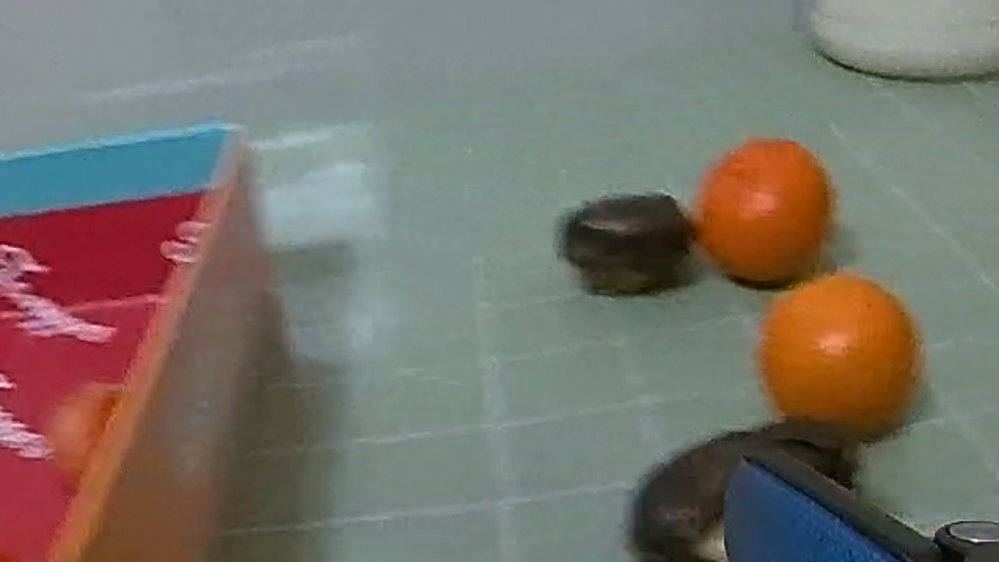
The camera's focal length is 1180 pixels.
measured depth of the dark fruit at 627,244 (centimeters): 33
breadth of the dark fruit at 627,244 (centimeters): 4
